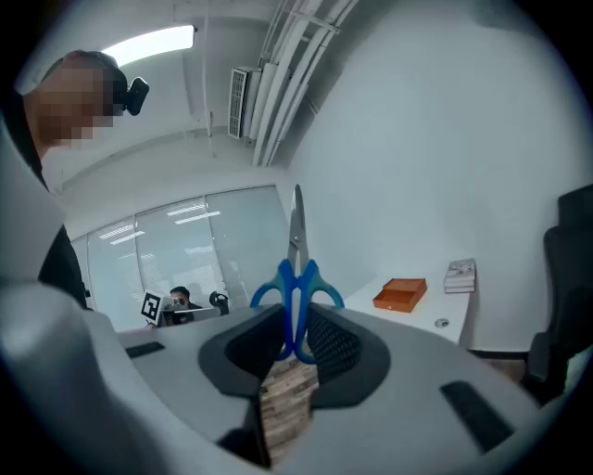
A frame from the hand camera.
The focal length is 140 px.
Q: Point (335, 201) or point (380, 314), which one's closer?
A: point (380, 314)
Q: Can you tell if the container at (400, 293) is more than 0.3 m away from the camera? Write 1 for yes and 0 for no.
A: 1
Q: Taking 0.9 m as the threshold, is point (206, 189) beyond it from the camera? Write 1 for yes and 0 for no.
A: 1
